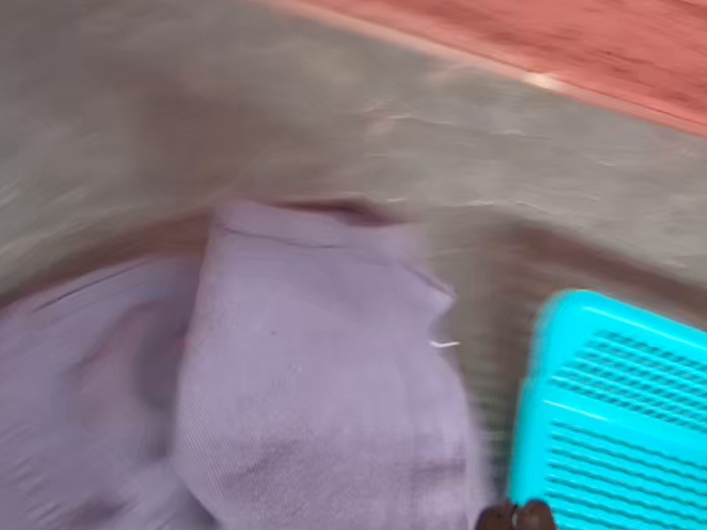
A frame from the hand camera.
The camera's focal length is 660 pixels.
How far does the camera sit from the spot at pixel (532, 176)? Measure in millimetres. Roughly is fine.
~544 millimeters
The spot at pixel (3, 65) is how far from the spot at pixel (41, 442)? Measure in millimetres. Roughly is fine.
~233 millimeters
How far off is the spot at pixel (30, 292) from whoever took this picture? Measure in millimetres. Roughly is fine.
~445 millimeters
